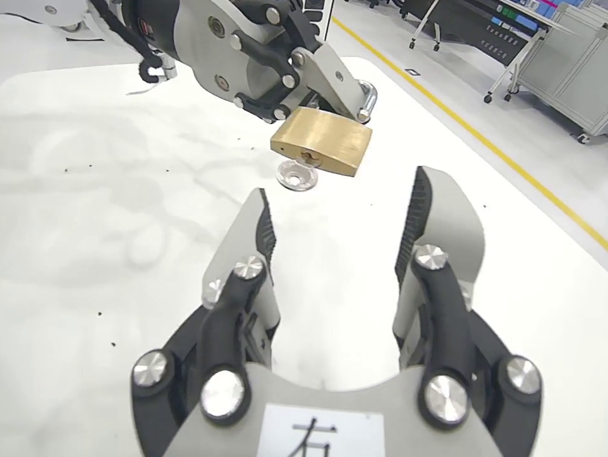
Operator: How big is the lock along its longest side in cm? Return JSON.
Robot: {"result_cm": 4.7}
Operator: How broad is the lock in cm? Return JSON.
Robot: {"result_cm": 3.1}
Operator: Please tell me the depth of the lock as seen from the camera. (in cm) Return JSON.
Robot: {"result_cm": 15.7}
